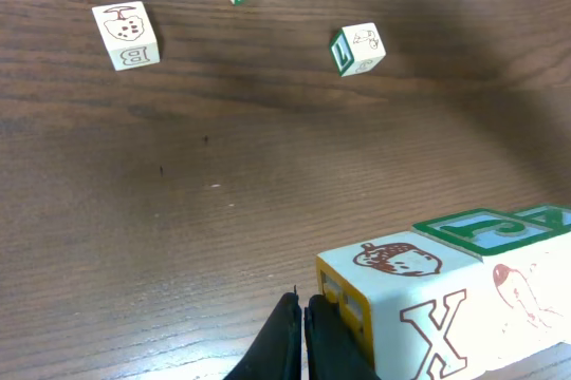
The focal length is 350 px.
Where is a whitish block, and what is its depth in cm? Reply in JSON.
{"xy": [126, 30], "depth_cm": 21.4}
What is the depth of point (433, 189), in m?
0.304
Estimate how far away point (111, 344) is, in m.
0.211
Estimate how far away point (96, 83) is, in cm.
23.2
